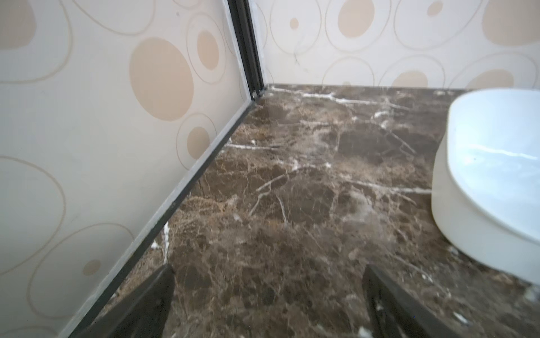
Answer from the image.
What's the distance to the spot at pixel (206, 184) from the camera position?
=> About 0.266 metres.
So how far away from us is the white dish near (467, 228) in this picture?
=> It's roughly 0.140 metres from the lens.
In terms of distance from the camera, does the spot at pixel (264, 44) exceed the spot at pixel (71, 120)? Return a boolean.
=> True
Is the spot at pixel (358, 284) nearer than 0.07 metres to the camera or not? Return a boolean.
=> False
What's the camera depth reading for the spot at pixel (86, 184)?
=> The camera is 0.216 metres from the spot at pixel (86, 184).
Say the depth of the spot at pixel (293, 130).
=> It's about 0.310 metres away.
How far would I have to move to get from the white dish near (467, 228) to the spot at pixel (264, 211) in a straight line?
=> Close to 0.174 metres.
